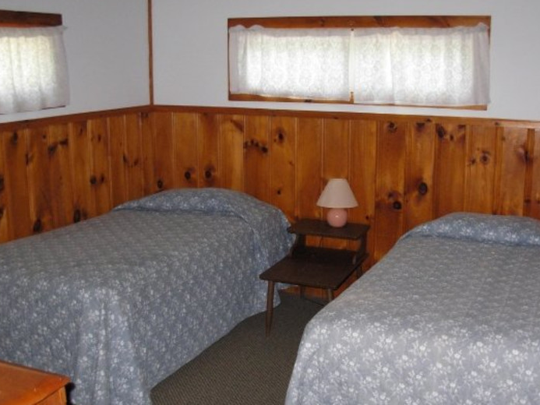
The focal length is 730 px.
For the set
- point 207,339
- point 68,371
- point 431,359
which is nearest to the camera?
point 431,359

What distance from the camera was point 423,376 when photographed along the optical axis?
95.2 inches

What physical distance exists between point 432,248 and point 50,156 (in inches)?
81.5

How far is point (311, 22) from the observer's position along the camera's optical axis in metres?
4.14

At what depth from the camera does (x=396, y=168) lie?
410 cm

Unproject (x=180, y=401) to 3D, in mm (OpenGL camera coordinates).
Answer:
(-380, -845, -3083)

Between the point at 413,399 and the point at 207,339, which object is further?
the point at 207,339

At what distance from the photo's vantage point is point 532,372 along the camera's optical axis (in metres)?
2.31

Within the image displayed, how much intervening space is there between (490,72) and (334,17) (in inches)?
36.0

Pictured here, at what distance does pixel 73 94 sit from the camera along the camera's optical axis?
13.4 ft

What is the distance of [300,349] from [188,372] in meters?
0.93

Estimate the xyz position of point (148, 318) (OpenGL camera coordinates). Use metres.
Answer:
(-0.51, -0.49, -3.08)

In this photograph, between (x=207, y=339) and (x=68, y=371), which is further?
(x=207, y=339)

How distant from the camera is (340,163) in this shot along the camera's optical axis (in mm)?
4218

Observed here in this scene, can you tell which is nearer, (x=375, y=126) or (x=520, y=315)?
(x=520, y=315)

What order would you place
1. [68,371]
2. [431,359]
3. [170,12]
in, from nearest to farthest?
[431,359], [68,371], [170,12]

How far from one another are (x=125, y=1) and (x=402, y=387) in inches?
118

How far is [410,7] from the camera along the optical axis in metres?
3.91

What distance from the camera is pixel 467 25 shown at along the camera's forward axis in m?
3.80

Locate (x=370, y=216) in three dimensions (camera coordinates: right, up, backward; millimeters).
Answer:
(585, -79, -4216)

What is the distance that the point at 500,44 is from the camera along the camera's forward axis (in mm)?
3774

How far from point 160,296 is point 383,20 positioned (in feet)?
6.43

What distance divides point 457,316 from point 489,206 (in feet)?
4.99
